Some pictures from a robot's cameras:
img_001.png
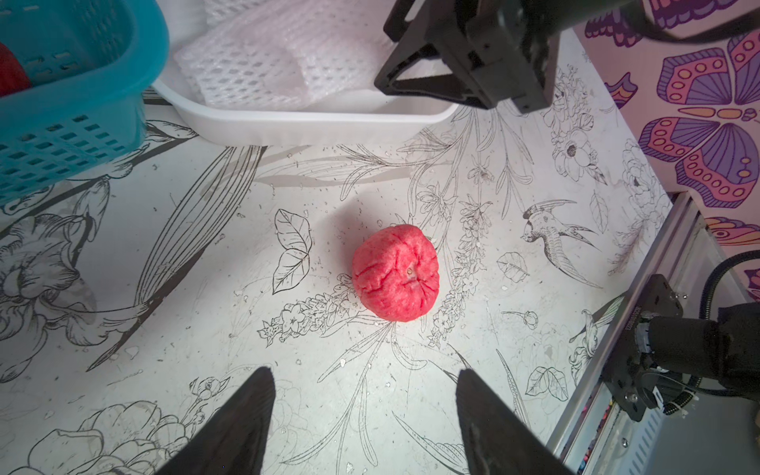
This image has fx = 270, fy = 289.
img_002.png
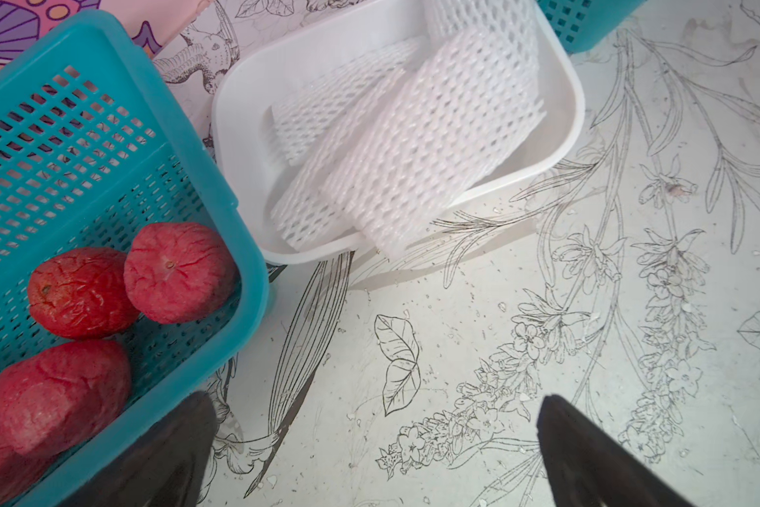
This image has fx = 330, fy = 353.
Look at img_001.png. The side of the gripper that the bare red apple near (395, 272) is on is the right.
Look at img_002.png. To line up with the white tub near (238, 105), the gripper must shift left.
